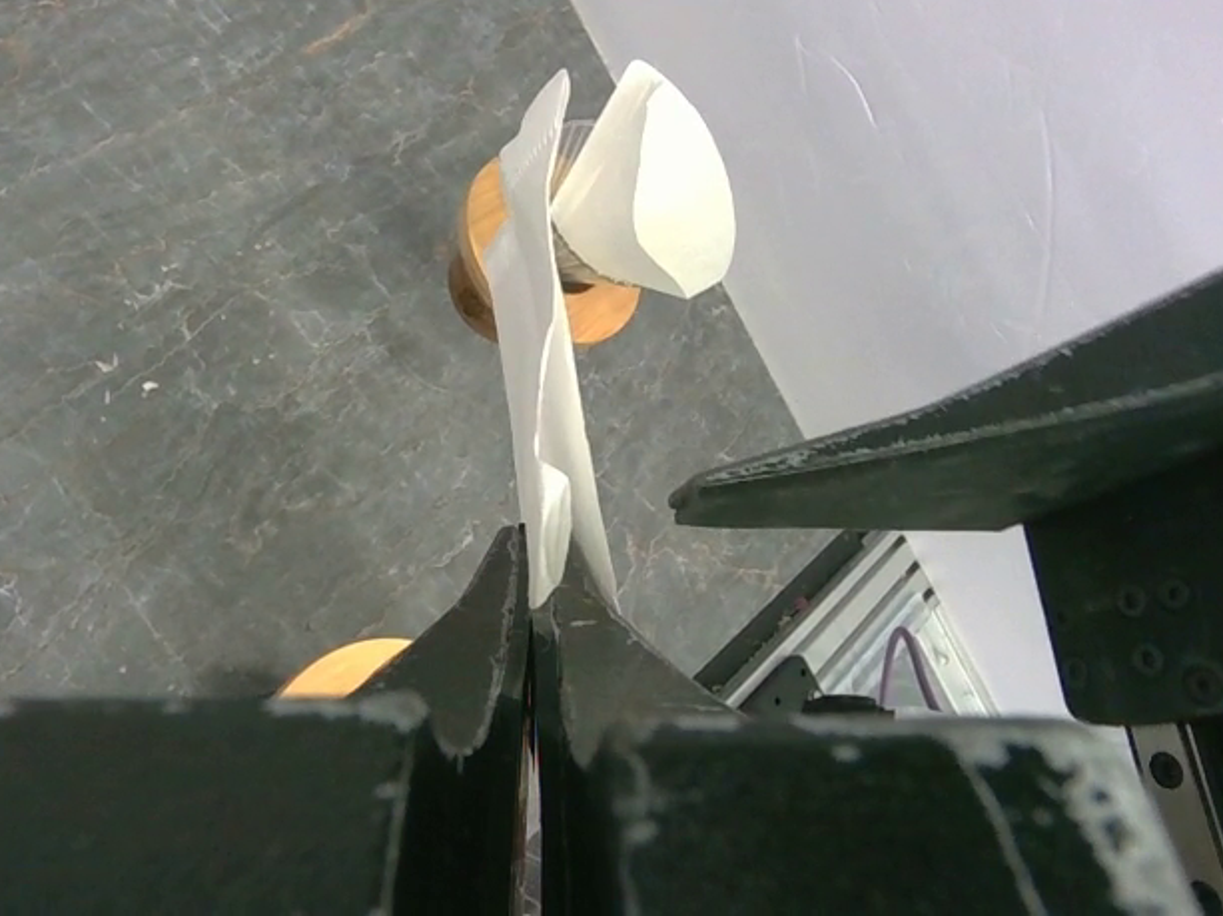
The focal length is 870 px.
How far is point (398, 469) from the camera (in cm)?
56.2
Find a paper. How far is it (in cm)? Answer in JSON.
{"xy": [645, 212], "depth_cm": 40.2}
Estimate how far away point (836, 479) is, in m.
0.136
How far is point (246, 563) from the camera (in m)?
0.492
